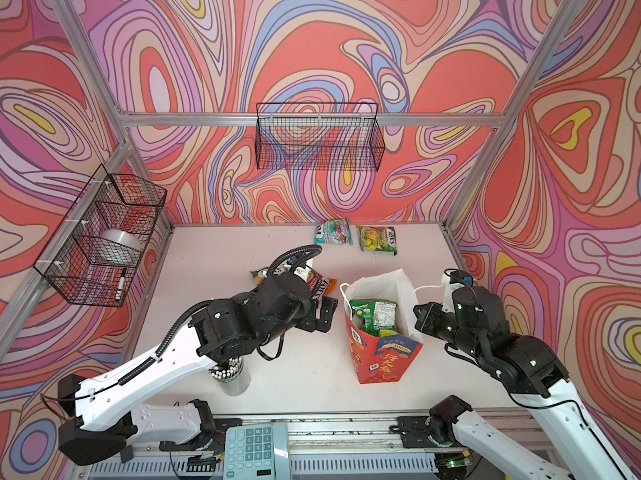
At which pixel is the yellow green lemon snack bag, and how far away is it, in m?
(372, 239), 1.146 m
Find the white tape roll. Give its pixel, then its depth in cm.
(114, 247), 71.1 cm
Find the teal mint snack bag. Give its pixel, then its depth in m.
(337, 231), 1.171 m
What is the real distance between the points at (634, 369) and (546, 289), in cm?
24.3
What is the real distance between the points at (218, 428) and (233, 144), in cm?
86.3
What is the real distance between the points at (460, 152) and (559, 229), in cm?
42.6
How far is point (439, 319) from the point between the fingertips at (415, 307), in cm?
11.1
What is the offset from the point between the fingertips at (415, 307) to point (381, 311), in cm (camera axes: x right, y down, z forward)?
-5.2, 2.9, 10.1
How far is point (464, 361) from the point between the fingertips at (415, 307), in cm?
18.4
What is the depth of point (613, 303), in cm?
62.1
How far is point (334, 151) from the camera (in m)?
1.046
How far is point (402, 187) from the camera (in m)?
1.155
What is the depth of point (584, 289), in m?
0.682
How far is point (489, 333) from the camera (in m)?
0.470
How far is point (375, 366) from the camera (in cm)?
76.0
